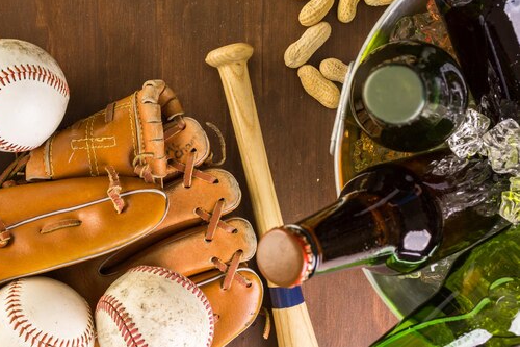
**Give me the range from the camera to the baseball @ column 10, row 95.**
roughly 72.1 centimetres

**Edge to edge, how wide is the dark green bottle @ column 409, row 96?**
roughly 6.2 centimetres

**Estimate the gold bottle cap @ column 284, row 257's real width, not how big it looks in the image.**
roughly 2.9 centimetres

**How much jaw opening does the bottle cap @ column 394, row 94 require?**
roughly 3.2 centimetres

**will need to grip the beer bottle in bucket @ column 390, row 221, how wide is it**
roughly 6.1 centimetres

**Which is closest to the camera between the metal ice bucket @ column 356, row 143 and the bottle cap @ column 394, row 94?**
the bottle cap

